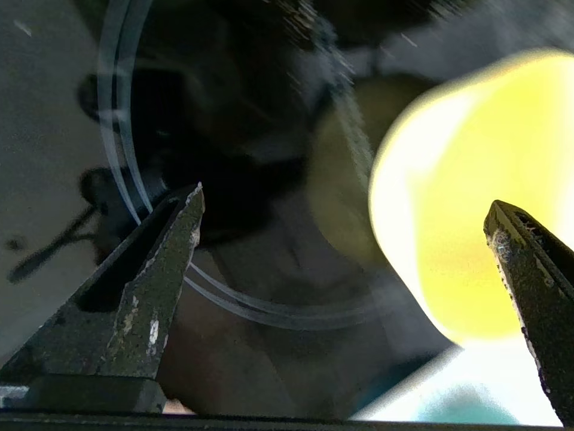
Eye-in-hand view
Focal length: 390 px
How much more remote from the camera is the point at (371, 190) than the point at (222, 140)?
3 cm

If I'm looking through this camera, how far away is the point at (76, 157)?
14 cm

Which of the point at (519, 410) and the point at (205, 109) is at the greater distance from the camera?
the point at (519, 410)

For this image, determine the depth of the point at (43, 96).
13 cm

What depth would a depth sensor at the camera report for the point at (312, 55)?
15 cm

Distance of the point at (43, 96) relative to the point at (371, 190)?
13 cm

